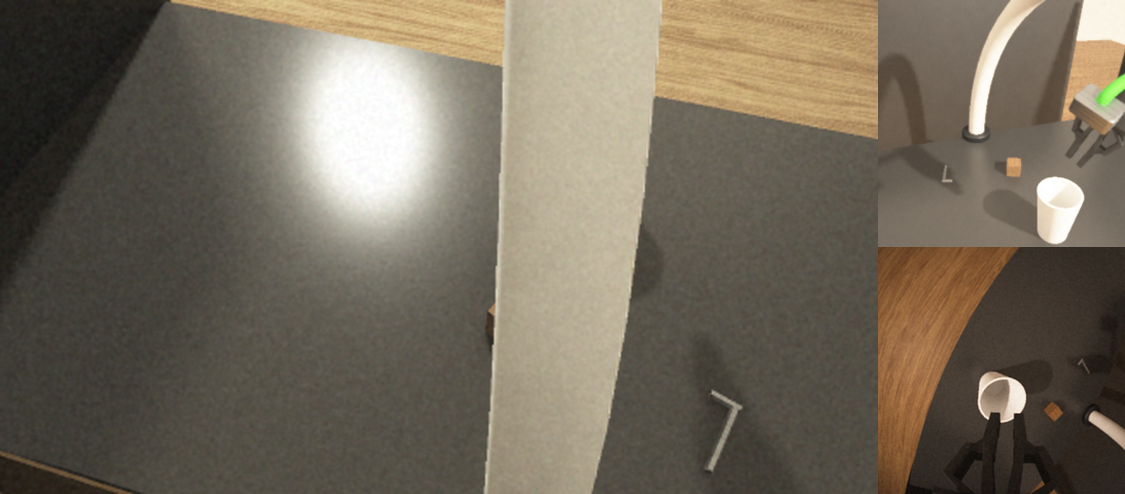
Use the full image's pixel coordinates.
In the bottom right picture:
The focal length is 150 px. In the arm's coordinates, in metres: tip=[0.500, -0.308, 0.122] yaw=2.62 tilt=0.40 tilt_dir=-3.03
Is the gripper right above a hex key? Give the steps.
Hex key: pixel (1084, 364)
Where the gripper would land: (987, 381)
Error right in the picture ≈ 0.316 m
Error up in the picture ≈ 0.012 m
Picture right, in the arm's axes = (cos(yaw), sin(yaw)) = (cos(2.62), sin(2.62)) = (-0.867, 0.498)
Picture up, in the arm's axes = (-sin(yaw), cos(yaw)) = (-0.498, -0.867)
Move = error right × picture right + error up × picture up = 0.316 × (-0.867, 0.498) + 0.012 × (-0.498, -0.867) = (-0.280, 0.147) m
Goal = tip + move = (0.500, -0.308) + (-0.280, 0.147) = (0.220, -0.161) m
Distance to move = √((-0.280)² + 0.147²) = 0.316 m
Lined up (within 0.02 m)? 0.316 ≥ 0.02, so no
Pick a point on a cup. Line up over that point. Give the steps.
Cup: pixel (1000, 396)
Where the gripper would land: (987, 381)
Error right in the picture ≈ 0.038 m
Error up in the picture ≈ -0.054 m
Picture right, in the arm's axes = (cos(yaw), sin(yaw)) = (cos(2.62), sin(2.62)) = (-0.867, 0.498)
Picture up, in the arm's axes = (-sin(yaw), cos(yaw)) = (-0.498, -0.867)
Move = error right × picture right + error up × picture up = 0.038 × (-0.867, 0.498) + (-0.054) × (-0.498, -0.867) = (-0.006, 0.066) m
Goal = tip + move = (0.500, -0.308) + (-0.006, 0.066) = (0.494, -0.242) m
Distance to move = √((-0.006)² + 0.066²) = 0.066 m
Lined up to begin with (within 0.02 m)? 0.066 ≥ 0.02, so no
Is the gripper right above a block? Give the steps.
Block: pixel (1053, 411)
Where the gripper would land: (987, 381)
Error right in the picture ≈ 0.190 m
Error up in the picture ≈ -0.114 m
Picture right, in the arm's axes = (cos(yaw), sin(yaw)) = (cos(2.62), sin(2.62)) = (-0.867, 0.498)
Picture up, in the arm's axes = (-sin(yaw), cos(yaw)) = (-0.498, -0.867)
Move = error right × picture right + error up × picture up = 0.190 × (-0.867, 0.498) + (-0.114) × (-0.498, -0.867) = (-0.108, 0.193) m
Goal = tip + move = (0.500, -0.308) + (-0.108, 0.193) = (0.392, -0.115) m
Distance to move = √((-0.108)² + 0.193²) = 0.221 m
Lined up (within 0.02 m)? 0.221 ≥ 0.02, so no
